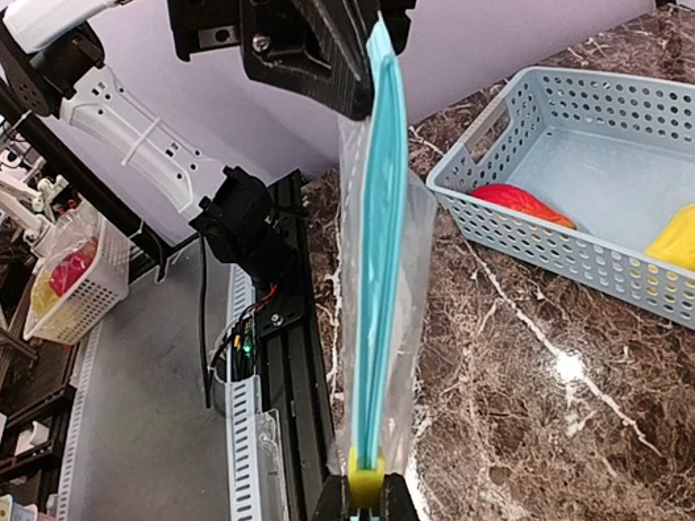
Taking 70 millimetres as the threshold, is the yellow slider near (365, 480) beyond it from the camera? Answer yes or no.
Yes
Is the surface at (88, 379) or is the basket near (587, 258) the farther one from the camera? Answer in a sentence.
Checking the surface at (88, 379) against the basket near (587, 258), the farther from the camera turns out to be the surface at (88, 379).
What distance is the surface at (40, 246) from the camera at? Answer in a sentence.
The distance from the camera to the surface at (40, 246) is 1094 millimetres.
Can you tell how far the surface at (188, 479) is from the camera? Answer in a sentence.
The estimated depth of the surface at (188, 479) from the camera is 437 millimetres.
